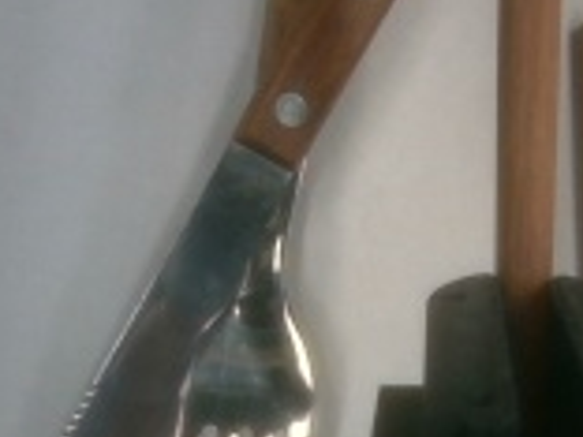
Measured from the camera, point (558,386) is 0.082 meters away.
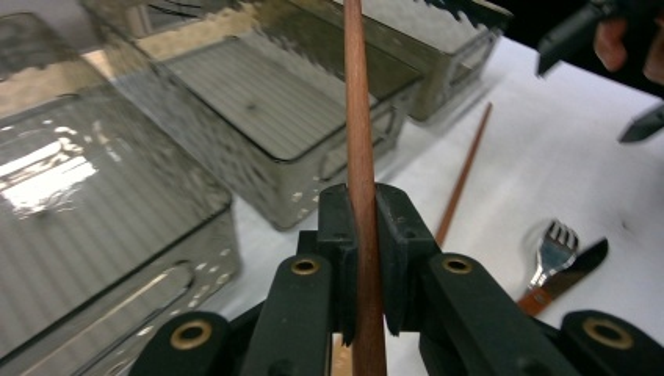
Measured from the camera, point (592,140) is 0.366 meters away.
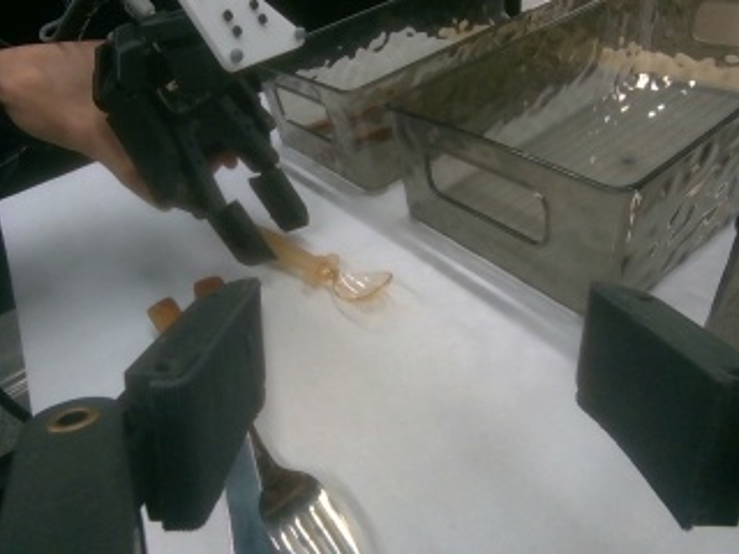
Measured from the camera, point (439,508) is 0.186 meters away.
